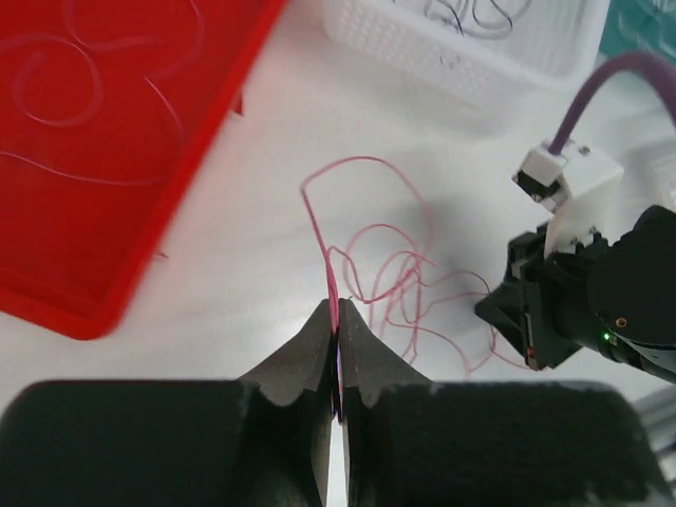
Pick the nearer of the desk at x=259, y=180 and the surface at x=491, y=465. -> the surface at x=491, y=465
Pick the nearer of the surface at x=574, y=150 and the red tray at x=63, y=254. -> the surface at x=574, y=150
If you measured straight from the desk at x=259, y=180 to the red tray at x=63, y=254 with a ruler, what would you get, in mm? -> about 175 millimeters
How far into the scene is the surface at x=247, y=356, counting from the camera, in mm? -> about 353 millimeters
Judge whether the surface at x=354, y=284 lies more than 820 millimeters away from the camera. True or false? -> false
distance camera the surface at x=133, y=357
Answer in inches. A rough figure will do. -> about 13 inches
